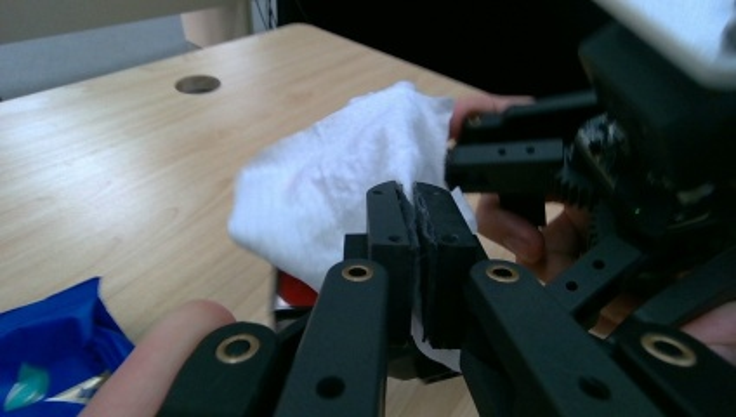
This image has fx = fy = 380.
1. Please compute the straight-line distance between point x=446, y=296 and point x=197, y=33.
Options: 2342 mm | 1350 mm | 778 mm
2342 mm
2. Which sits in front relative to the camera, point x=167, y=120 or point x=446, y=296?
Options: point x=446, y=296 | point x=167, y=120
point x=446, y=296
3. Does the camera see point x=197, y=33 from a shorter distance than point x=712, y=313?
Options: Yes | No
No
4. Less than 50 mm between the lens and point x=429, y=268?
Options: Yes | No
No
